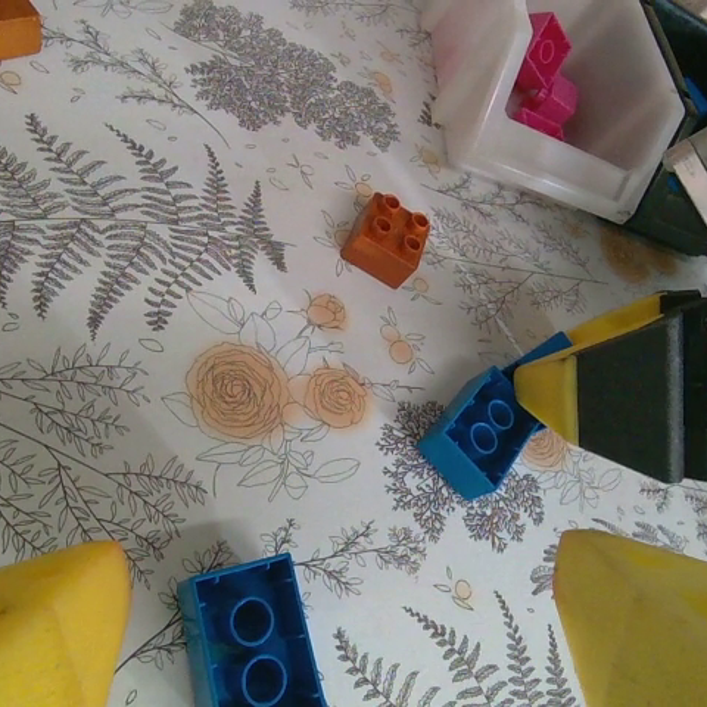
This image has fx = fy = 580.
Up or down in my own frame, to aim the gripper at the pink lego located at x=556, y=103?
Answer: Up
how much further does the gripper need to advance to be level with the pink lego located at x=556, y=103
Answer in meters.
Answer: 0.324 m
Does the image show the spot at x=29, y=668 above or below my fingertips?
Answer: Below
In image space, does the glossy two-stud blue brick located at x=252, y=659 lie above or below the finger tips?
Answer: Below
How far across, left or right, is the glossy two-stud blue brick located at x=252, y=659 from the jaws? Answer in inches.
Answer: 0.9 in left
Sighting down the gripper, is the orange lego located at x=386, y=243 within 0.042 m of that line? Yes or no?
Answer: Yes
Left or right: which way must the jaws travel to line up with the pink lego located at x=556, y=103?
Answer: Right
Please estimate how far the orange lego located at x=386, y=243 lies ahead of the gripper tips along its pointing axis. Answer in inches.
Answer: 7.3 in
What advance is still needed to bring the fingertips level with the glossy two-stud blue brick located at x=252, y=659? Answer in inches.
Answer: 1.5 in
